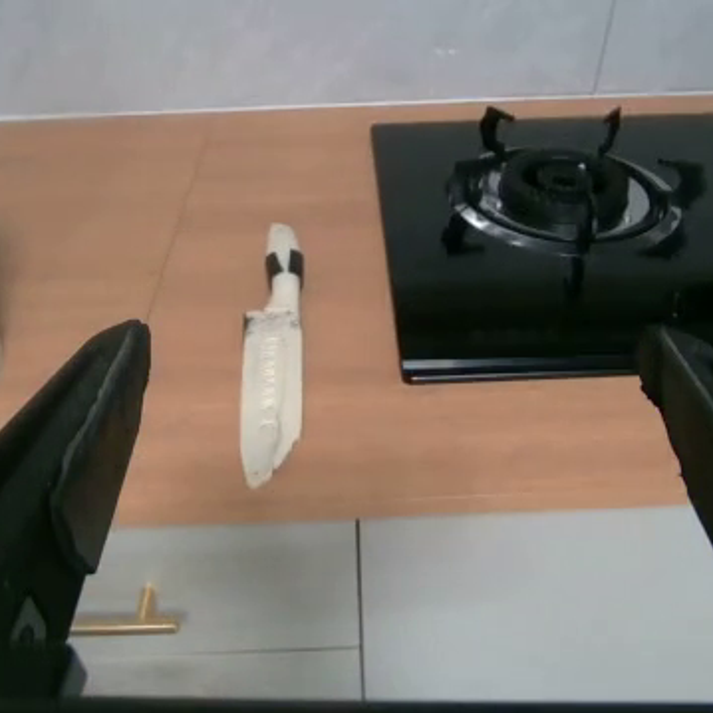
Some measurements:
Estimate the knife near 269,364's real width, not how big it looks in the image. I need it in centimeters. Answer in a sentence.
A grasp on the knife near 269,364 requires a jaw opening of about 3.7 centimeters.

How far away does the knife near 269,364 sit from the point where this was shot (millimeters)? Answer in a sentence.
In this image, the depth of the knife near 269,364 is roughly 394 millimeters.

